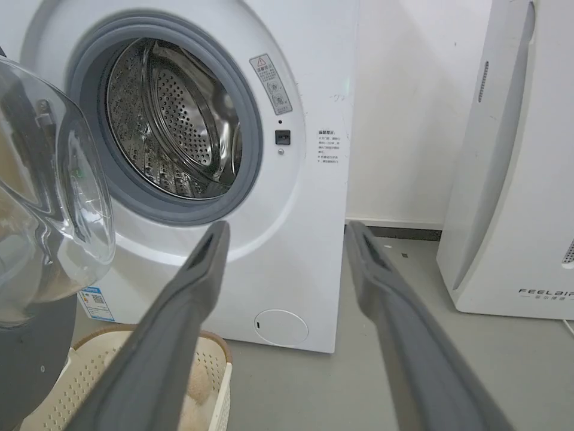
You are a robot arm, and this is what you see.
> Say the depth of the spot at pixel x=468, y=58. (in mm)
From the viewpoint of this photo, the spot at pixel x=468, y=58 is 761 mm away.
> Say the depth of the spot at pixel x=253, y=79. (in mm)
From the viewpoint of this photo, the spot at pixel x=253, y=79 is 404 mm away.
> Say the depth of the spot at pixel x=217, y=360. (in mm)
From the viewpoint of this photo, the spot at pixel x=217, y=360 is 533 mm away.
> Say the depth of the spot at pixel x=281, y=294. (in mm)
From the viewpoint of this photo, the spot at pixel x=281, y=294 is 566 mm away.
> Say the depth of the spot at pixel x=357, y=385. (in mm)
From the viewpoint of this photo, the spot at pixel x=357, y=385 is 598 mm away.
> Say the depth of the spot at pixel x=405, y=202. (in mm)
From the viewpoint of this photo, the spot at pixel x=405, y=202 is 971 mm away.
